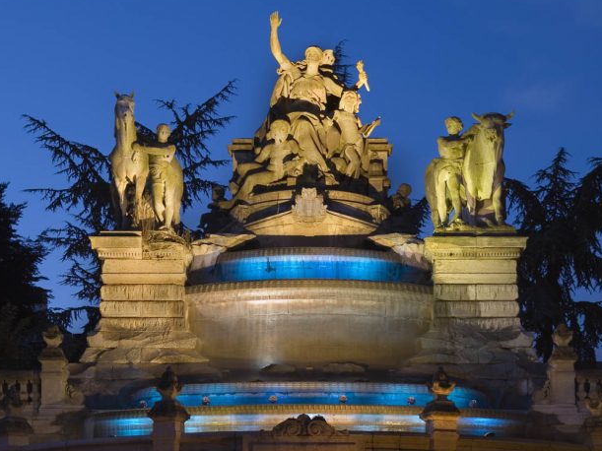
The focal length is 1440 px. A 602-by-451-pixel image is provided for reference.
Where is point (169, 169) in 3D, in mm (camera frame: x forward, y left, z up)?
(33797, 3077, 1307)

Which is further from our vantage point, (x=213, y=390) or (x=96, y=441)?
(x=213, y=390)

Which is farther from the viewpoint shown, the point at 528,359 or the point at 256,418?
the point at 528,359

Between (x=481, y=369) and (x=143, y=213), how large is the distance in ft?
28.4

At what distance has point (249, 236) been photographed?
114 ft

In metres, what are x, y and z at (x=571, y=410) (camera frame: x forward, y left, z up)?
(27.69, -5.22, -3.56)

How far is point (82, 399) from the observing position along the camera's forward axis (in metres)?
28.4

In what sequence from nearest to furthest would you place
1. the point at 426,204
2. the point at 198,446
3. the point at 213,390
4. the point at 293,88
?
the point at 198,446, the point at 213,390, the point at 293,88, the point at 426,204

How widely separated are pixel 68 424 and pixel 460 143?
38.3ft

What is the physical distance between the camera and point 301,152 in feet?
123

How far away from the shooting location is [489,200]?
111ft

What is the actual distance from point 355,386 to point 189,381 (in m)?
3.64

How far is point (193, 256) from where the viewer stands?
1332 inches

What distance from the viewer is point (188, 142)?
5234 centimetres

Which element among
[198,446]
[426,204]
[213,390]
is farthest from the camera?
[426,204]

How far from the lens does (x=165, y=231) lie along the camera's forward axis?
33.2 metres

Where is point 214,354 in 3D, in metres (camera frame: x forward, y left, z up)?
(31.75, 1.91, -2.86)

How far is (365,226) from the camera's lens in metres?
35.1

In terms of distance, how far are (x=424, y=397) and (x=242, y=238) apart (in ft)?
26.7

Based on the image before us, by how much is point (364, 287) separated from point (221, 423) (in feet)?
21.2

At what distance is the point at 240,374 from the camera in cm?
3028

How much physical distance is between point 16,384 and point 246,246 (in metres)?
8.01
